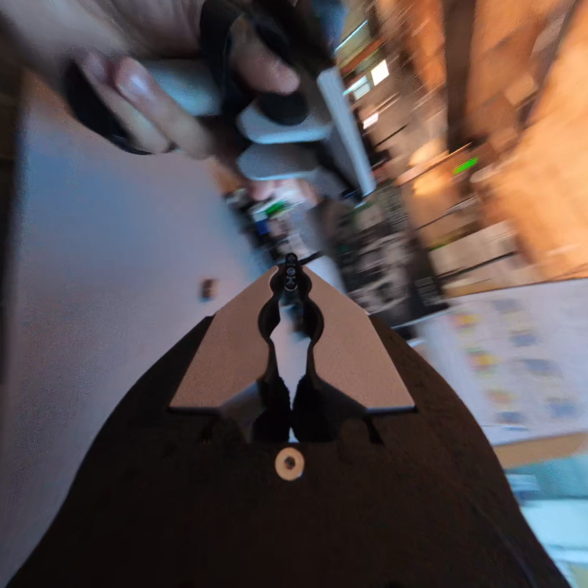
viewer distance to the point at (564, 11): 250.5 cm
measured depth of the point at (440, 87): 466.4 cm
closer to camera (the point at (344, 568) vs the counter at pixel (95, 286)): the point at (344, 568)
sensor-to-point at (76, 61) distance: 11.8 cm
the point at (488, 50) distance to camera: 400.4 cm
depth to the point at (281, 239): 30.3 cm
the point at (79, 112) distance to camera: 12.9 cm
